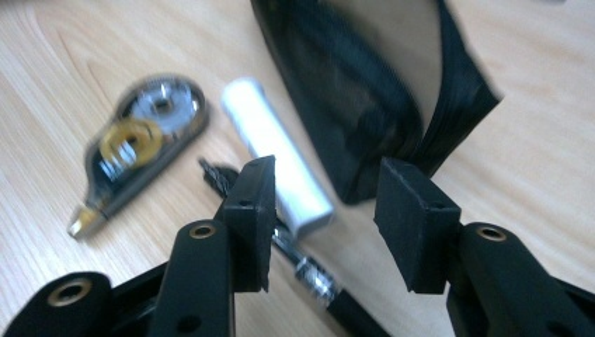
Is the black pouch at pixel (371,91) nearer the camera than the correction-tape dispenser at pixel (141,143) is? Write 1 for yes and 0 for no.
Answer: 1
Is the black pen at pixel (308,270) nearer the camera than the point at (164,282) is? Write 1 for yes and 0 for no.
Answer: 0
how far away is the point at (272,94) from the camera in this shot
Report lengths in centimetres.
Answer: Estimated at 20.3 centimetres.
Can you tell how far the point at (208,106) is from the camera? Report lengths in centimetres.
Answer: About 19.4 centimetres from the camera.
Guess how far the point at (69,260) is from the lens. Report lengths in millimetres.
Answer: Somewhere near 135 millimetres.
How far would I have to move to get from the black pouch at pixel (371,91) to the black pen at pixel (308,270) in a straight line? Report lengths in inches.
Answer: approx 3.0 inches
